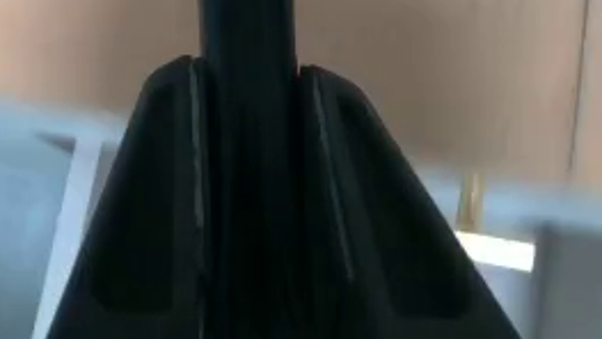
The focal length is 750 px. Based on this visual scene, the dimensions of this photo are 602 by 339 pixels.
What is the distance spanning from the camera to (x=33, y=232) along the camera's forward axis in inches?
39.91

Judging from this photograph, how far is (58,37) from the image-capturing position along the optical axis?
0.219 meters

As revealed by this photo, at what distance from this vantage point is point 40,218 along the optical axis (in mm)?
1017

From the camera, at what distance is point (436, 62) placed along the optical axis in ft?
0.715

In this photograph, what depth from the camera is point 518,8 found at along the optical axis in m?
0.221

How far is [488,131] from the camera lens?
213 mm

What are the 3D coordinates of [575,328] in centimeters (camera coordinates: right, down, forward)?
(17.6, 10.2, 52.4)

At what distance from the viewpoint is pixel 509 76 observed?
0.217 metres

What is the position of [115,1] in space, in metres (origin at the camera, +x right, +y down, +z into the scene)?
(-0.057, -0.051, 0.219)

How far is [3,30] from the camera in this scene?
0.219 m

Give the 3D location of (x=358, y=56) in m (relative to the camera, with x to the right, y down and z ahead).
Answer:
(0.016, -0.033, 0.218)

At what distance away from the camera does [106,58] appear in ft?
0.714
